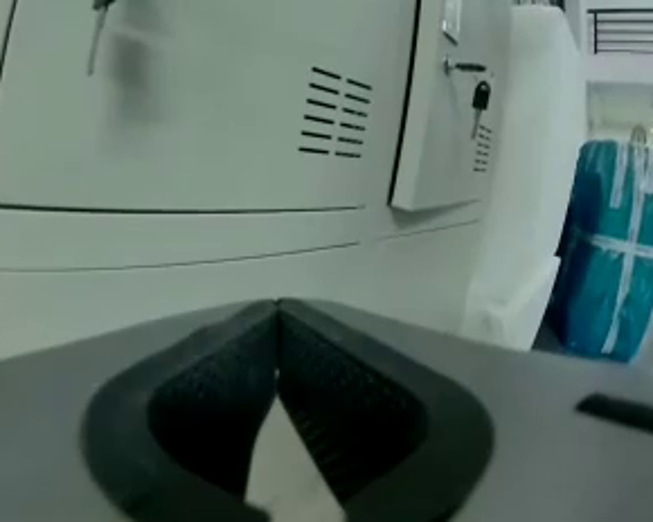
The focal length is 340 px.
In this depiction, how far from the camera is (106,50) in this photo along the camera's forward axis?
0.365 ft

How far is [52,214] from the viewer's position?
12.8cm

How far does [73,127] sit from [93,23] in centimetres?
4.9

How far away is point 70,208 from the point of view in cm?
13.3

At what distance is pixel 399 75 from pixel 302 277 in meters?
0.19

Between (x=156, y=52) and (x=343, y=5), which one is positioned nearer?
(x=156, y=52)

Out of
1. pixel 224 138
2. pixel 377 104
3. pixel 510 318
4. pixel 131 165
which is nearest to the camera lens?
pixel 131 165

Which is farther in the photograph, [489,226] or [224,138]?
[489,226]

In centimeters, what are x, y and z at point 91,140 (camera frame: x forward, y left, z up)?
(12.6, 10.8, 4.9)

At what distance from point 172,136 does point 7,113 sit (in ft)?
0.26

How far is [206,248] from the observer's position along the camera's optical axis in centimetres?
19.6

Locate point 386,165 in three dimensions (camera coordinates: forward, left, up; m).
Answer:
(0.291, -0.054, 0.081)

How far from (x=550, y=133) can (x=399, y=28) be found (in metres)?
0.40

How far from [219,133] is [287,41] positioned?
0.07 m

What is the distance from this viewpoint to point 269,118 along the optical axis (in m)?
0.19

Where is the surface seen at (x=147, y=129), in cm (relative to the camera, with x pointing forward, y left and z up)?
(14.2, 8.8, 6.0)

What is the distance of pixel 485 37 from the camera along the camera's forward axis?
34.6cm

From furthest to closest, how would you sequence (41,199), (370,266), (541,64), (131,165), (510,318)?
(510,318) → (541,64) → (370,266) → (131,165) → (41,199)

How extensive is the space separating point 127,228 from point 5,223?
0.193 feet

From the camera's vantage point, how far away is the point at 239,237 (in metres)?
0.21

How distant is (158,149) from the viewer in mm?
151

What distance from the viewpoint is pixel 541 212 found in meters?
0.58
